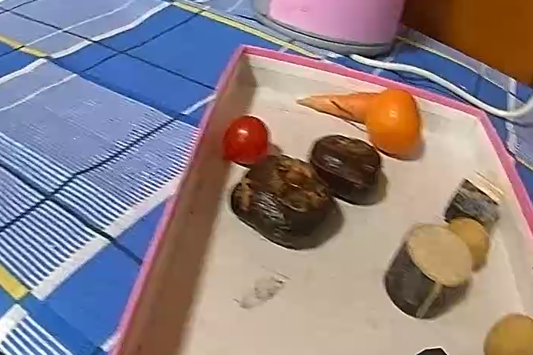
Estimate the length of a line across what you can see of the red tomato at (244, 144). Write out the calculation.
Real span ~ 2.7 cm
Endpoints: (240, 164), (252, 115)
Span in the image = sqrt((252 - 240)**2 + (164 - 115)**2) = 50 px
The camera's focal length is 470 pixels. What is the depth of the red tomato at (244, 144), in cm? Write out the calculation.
Distance from the camera = focal length * real span / span in the image = 470 * 2.7 / 50 = 25.4 cm
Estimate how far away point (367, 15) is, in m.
0.38
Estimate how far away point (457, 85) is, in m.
0.41
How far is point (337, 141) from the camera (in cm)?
24.8
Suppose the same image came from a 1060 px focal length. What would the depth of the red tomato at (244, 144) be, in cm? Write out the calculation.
Distance from the camera = focal length * real span / span in the image = 1060 * 2.7 / 50 = 57.2 cm
